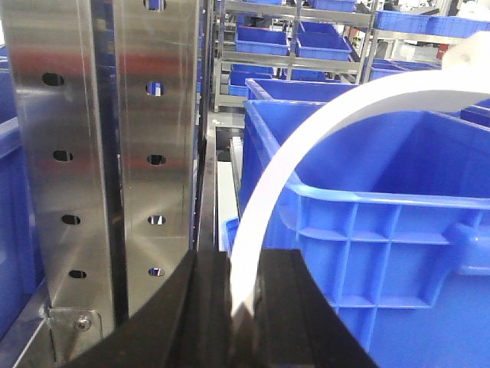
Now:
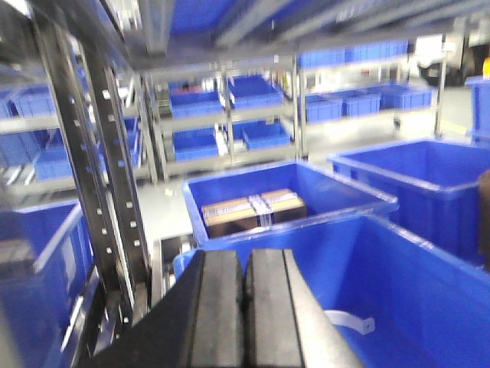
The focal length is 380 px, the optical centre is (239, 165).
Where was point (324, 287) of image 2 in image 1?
[367, 167]
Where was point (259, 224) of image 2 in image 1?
hidden
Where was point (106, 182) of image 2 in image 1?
hidden
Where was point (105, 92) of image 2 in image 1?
out of view
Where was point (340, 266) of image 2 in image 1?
[388, 151]
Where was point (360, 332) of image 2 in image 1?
hidden
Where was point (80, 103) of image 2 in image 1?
out of view
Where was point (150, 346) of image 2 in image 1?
on the gripper
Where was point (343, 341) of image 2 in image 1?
on the gripper
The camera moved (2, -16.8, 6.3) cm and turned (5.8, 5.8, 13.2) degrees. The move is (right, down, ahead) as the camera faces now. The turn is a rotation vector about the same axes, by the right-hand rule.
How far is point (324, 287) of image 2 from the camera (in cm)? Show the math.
Same point in image 1: (367, 167)
Lens distortion: small
With the camera's turn undone = (367, 167) rotated by (-5.8, -5.8, -13.2) degrees = (327, 180)
Parallax in y = 180 - 287 = -107 px
Pixels from centre = 180 - 165 = 15 px
Depth = (focal length × move down - pixels from centre × move ahead) / parallax = (380 × (-16.8) - 15 × 6.3) / (-107) = (-6384 - 94.5) / (-107) = -6478.5 / (-107) = 60.5 cm
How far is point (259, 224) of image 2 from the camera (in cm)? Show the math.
Same point in image 1: hidden, so can't triangulate
Depth by eye ≈ 89.5 cm
